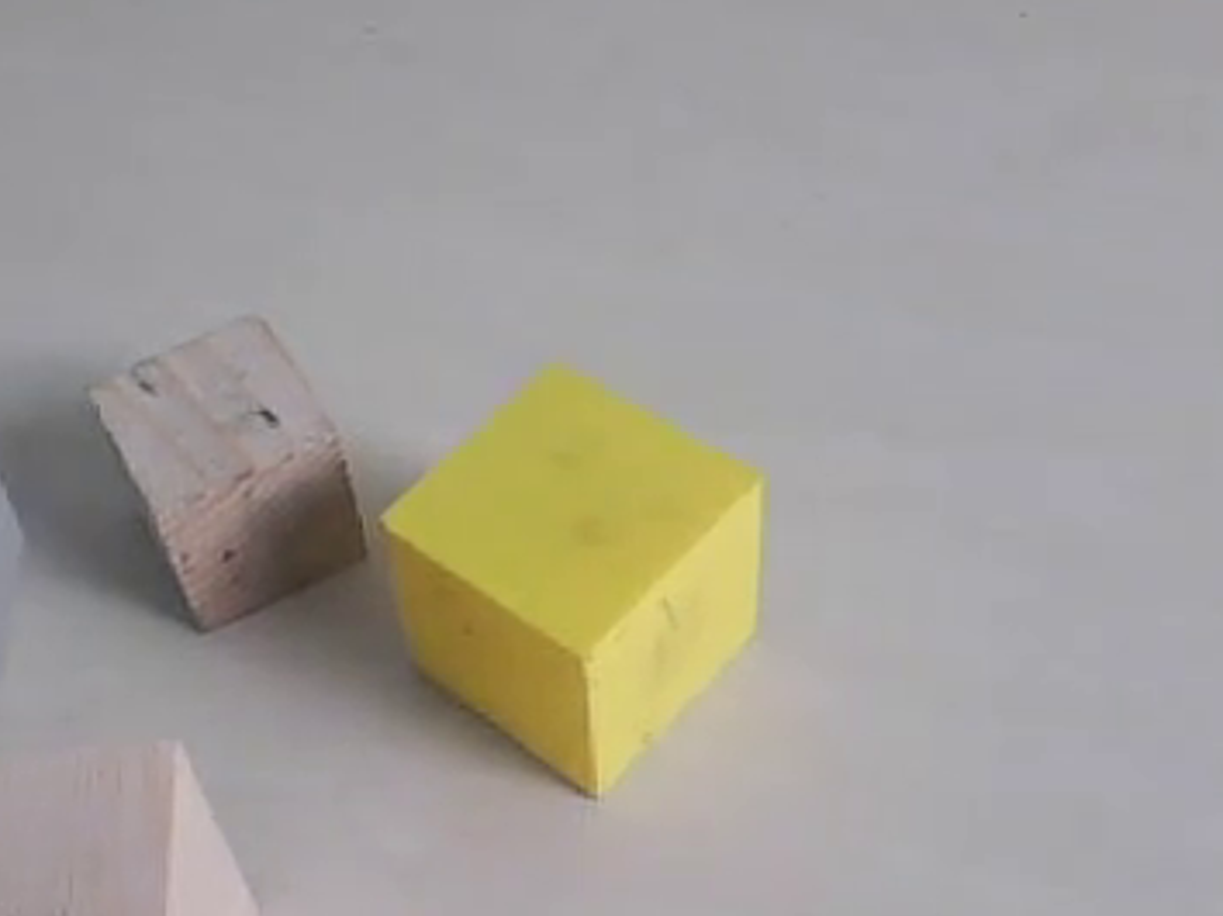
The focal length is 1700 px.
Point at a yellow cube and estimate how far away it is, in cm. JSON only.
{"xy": [578, 551], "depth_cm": 36.1}
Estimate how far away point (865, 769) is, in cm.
38.8
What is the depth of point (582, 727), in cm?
37.1
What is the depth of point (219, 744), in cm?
42.1
